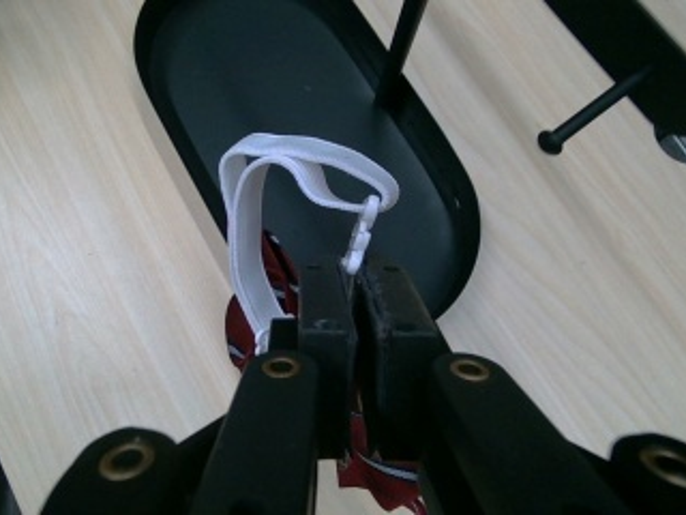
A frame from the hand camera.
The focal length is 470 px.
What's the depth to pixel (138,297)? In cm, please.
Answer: 29.5
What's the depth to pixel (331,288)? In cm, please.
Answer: 9.0
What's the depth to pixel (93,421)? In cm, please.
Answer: 27.7
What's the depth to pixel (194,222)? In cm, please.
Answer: 30.9
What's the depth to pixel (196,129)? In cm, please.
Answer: 32.1
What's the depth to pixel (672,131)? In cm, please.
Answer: 15.9
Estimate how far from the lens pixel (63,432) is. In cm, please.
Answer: 27.4
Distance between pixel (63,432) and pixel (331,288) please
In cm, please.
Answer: 27.1
